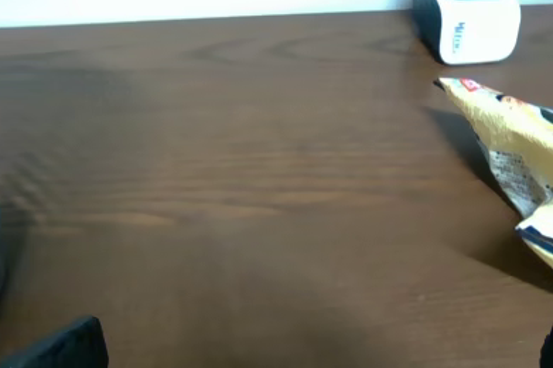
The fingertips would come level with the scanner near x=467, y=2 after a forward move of 41.7 cm.
